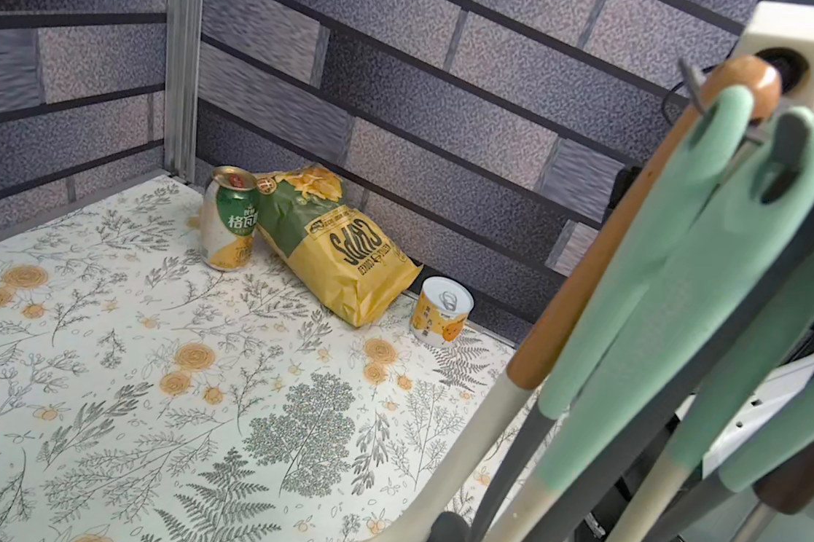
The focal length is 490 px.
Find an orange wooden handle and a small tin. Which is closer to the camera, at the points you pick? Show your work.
Orange wooden handle: pixel (533, 358), depth ≈ 18.5 cm
Small tin: pixel (231, 194), depth ≈ 59.8 cm
Depths: 18.5 < 59.8
Answer: orange wooden handle
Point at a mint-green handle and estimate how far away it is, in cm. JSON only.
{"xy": [610, 304], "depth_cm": 15.0}
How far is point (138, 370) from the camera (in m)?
0.50
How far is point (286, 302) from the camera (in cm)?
65.2
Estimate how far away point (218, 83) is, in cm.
77.9
